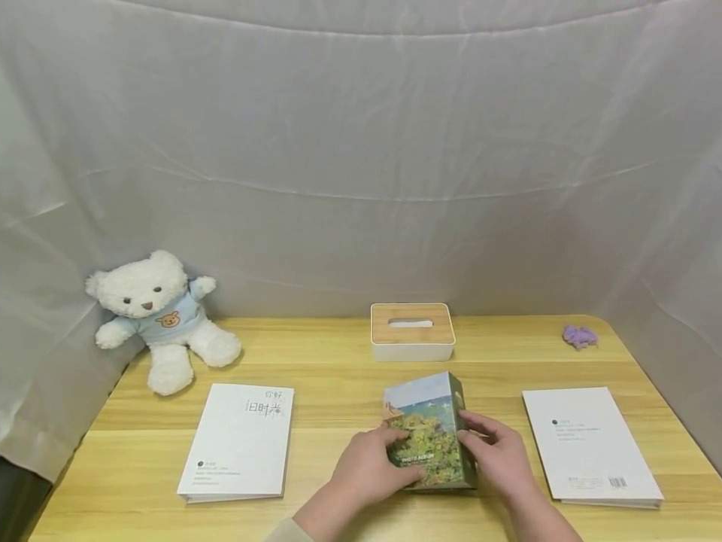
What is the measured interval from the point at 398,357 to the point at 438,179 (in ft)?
1.283

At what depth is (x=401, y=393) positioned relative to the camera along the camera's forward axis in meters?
0.622

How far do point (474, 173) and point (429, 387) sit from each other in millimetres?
387

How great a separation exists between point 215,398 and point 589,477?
1.958ft

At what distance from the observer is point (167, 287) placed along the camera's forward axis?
2.162ft

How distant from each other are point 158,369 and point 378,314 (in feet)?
1.372

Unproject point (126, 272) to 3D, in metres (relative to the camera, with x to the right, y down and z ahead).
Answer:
(-0.416, 0.004, 0.651)

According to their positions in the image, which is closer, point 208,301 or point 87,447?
point 87,447

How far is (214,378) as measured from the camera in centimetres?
70.3

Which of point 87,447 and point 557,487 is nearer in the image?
point 557,487

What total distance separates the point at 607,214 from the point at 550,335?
31.6cm

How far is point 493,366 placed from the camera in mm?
708

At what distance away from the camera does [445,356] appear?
727 mm

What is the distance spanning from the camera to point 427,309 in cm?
76.4

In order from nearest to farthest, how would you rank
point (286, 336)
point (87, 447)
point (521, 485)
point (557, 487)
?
point (521, 485), point (557, 487), point (87, 447), point (286, 336)

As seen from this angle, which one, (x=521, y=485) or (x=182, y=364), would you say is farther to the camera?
(x=182, y=364)

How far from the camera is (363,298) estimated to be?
77.6cm

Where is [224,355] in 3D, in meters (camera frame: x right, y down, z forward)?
(-0.260, 0.178, 0.693)

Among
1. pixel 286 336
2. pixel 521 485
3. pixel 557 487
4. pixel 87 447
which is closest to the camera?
pixel 521 485

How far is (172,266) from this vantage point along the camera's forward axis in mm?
685

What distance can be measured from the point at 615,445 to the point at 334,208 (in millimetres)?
599

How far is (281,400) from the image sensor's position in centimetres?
63.5

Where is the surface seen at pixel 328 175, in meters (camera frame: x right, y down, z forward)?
(-0.048, -0.158, 0.538)
